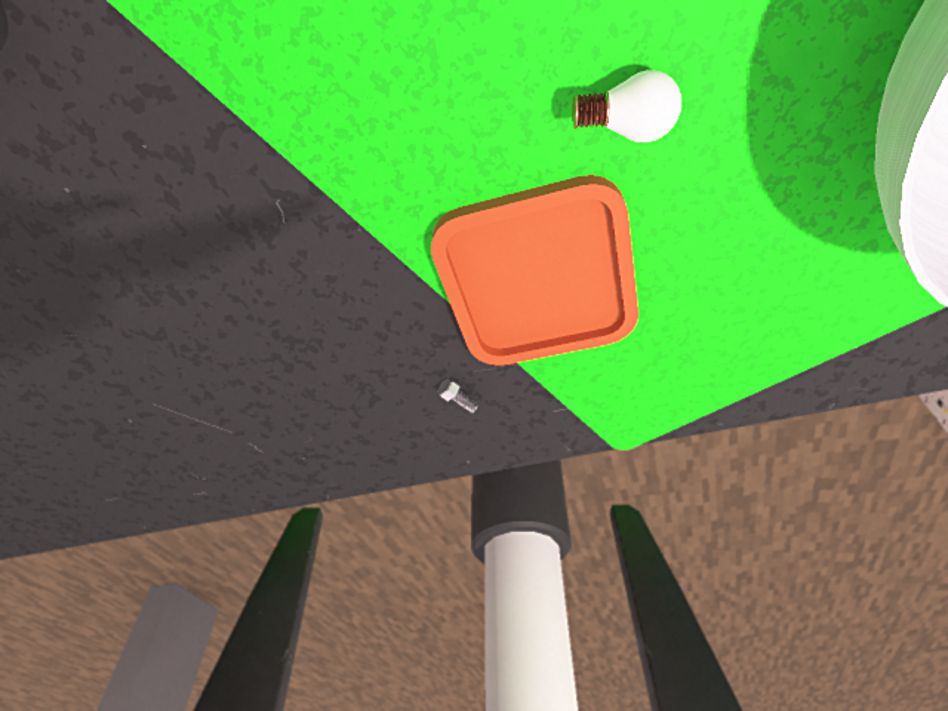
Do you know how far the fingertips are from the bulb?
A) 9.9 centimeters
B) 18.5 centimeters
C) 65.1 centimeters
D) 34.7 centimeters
B)
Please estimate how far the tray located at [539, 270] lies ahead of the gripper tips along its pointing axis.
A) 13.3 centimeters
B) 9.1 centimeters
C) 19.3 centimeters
C)
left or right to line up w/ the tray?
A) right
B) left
A)
